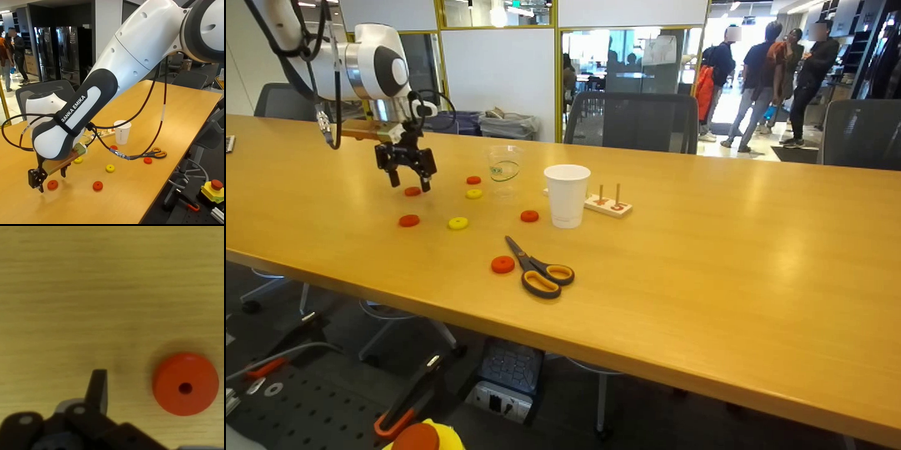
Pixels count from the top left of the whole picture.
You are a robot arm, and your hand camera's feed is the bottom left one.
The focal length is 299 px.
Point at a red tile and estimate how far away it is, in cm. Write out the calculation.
Pixel: (186, 376)
Edges: (151, 384), (218, 384)
Size in the image = 218 - 151 = 67 px
Physical size: about 3.7 cm
Depth = focal length * physical size / size in the image = 299 * 3.7 / 67 = 16.5 cm
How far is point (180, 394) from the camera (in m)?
0.17
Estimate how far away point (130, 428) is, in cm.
9.7
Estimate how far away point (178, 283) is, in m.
0.16
